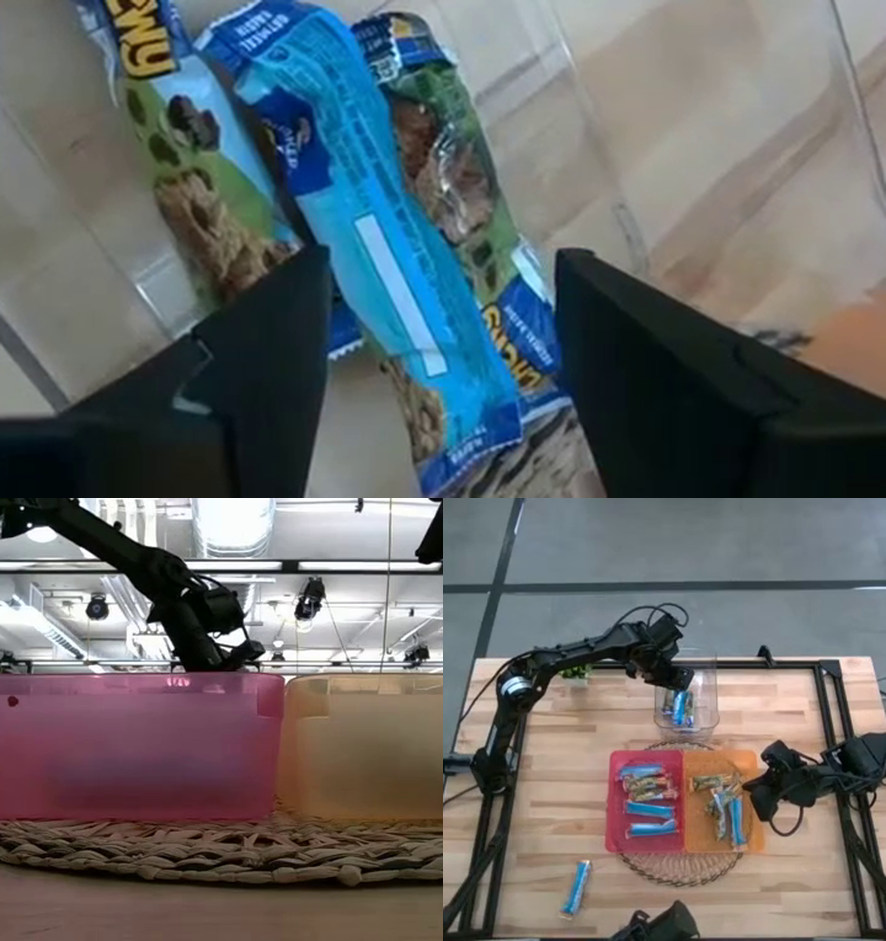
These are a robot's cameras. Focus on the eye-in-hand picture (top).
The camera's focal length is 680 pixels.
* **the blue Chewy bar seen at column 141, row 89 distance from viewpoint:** 145 mm.
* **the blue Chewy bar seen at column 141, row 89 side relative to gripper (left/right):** Left.
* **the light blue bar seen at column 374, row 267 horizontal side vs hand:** Left.
